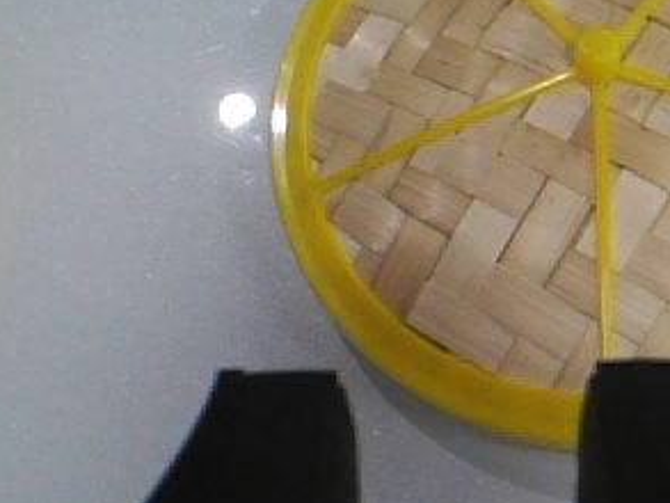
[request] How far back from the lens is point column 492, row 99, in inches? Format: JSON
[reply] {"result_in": 13.6}
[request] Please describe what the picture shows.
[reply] The picture shows part of a round, woven object with a yellow rim and spokes resting on a pale, glossy surface, with two black gripper fingers at the lower edge.
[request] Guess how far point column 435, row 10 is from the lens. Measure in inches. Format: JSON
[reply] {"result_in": 14.5}
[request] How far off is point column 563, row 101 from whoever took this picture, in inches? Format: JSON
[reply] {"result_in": 13.3}
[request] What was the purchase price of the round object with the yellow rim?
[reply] The price of that object cannot be determined from the photo.
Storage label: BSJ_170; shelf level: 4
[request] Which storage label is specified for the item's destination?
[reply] BSJ_170.
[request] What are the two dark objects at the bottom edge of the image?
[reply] The fingers of a gripper.
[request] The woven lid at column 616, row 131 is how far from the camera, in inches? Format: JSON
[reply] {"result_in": 13.1}
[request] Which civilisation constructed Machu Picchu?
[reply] Machu Picchu was constructed by the Inca civilisation.
